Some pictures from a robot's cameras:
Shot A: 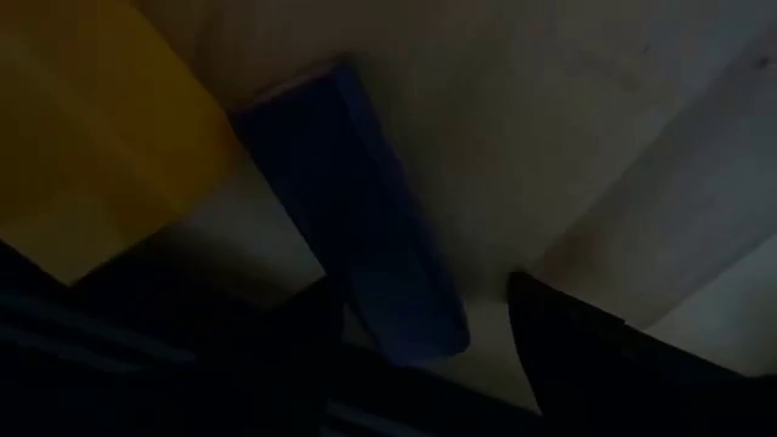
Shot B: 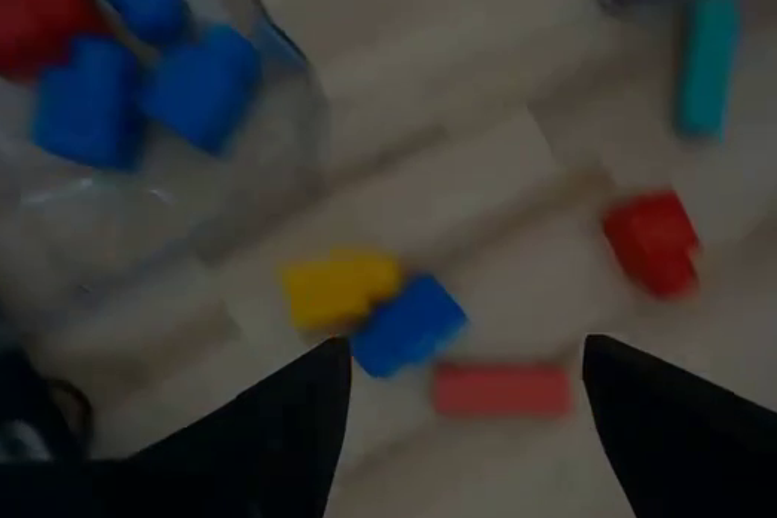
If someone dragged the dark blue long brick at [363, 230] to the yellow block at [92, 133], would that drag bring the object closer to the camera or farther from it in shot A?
closer
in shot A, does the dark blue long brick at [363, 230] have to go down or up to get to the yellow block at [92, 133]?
up
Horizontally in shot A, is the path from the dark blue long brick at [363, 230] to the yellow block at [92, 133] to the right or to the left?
left
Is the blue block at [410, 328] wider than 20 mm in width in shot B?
Yes
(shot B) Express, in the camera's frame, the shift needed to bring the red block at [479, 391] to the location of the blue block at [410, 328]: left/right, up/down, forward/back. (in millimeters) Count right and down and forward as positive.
-37, -37, -22
